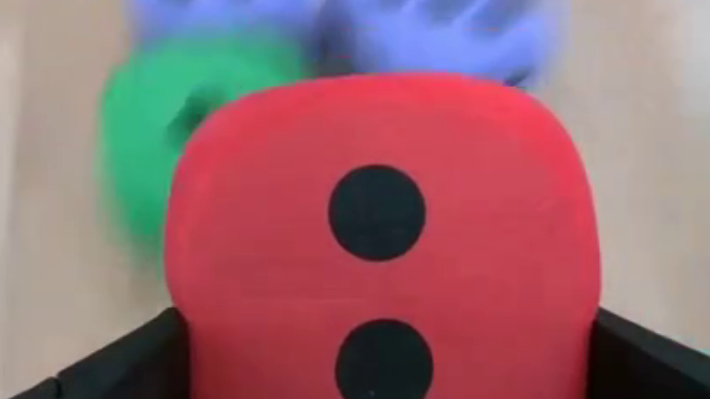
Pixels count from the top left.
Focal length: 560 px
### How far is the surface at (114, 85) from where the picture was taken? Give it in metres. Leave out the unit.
0.194

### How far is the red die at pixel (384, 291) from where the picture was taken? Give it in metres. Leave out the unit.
0.090

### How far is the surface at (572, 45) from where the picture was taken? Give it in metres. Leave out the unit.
0.316

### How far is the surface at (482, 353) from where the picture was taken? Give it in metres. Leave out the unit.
0.090

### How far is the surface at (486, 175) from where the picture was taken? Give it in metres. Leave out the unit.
0.091

